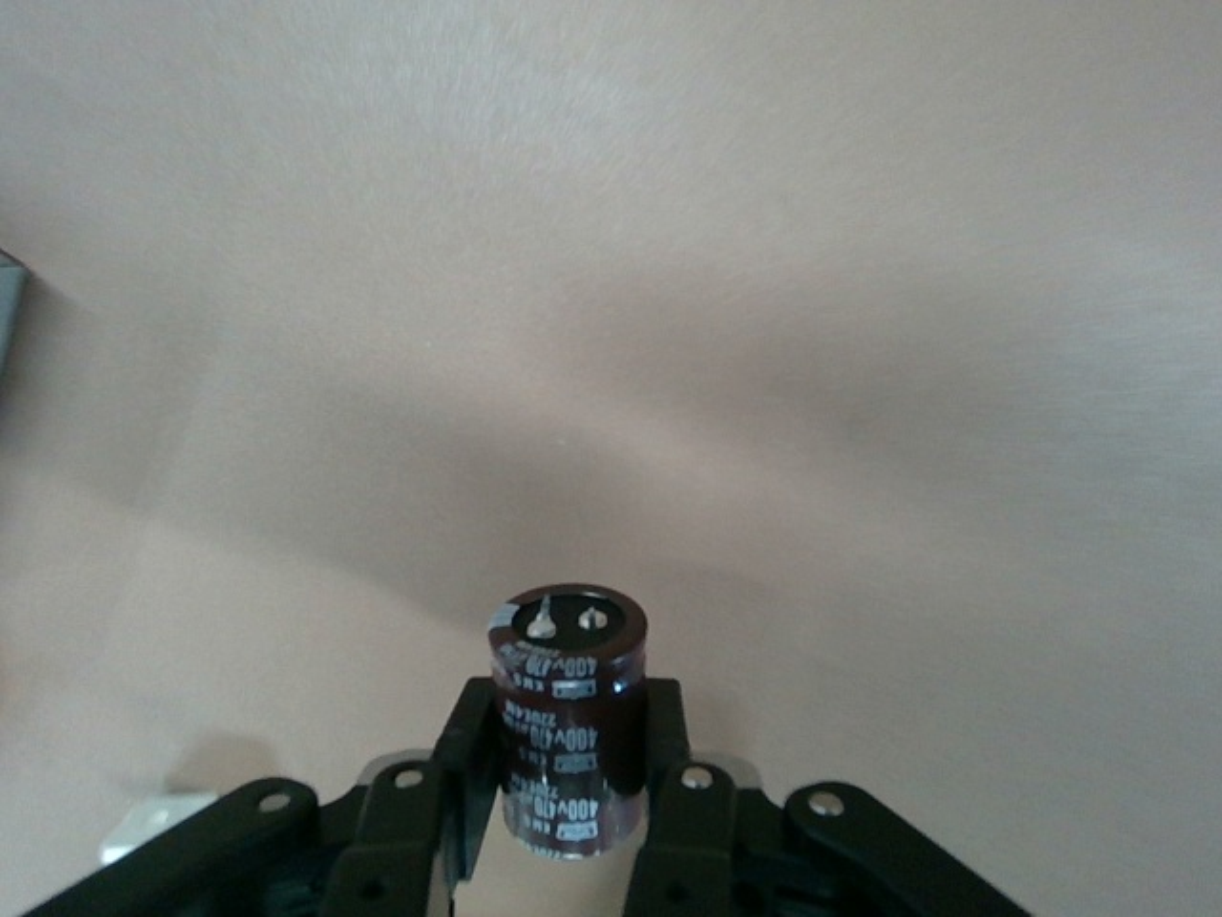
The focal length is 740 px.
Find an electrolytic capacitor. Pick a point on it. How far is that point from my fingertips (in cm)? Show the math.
Where the fingertips would meet: at (570, 746), depth ≈ 16.4 cm
Electrolytic capacitor: at (566, 715), depth ≈ 12.8 cm
Forward = object depth − fingertip depth = 12.8 − 16.4 = -3.6 cm
Right of the fingertips ≈ 0.1 cm
Down from the fingertips ≈ -1.9 cm
Straight-line distance = √(forward² + right² + down²) = √((-3.6)² + 0.1² + (-1.9)²) = 4.1 cm
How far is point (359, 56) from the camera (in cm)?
16.6
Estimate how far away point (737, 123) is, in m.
0.158
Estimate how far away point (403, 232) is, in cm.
17.6
